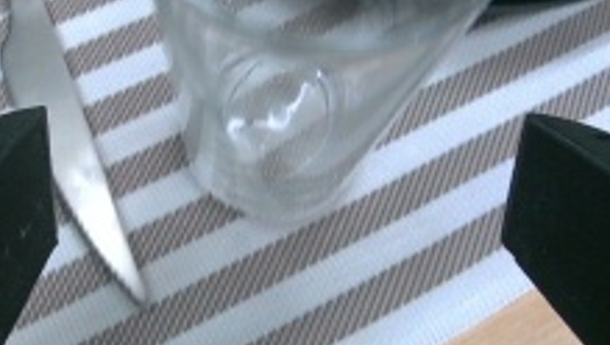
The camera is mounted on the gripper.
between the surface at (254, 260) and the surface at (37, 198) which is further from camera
The surface at (254, 260).
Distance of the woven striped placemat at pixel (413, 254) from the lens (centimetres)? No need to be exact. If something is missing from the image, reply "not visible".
19 cm.
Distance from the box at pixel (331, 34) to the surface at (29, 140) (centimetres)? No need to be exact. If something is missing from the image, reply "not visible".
not visible
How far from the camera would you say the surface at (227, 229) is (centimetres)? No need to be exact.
19 cm.
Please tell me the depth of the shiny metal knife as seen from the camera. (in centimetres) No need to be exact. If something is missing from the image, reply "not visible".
19 cm.
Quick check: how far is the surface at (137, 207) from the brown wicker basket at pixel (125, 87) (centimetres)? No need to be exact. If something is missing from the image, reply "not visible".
not visible
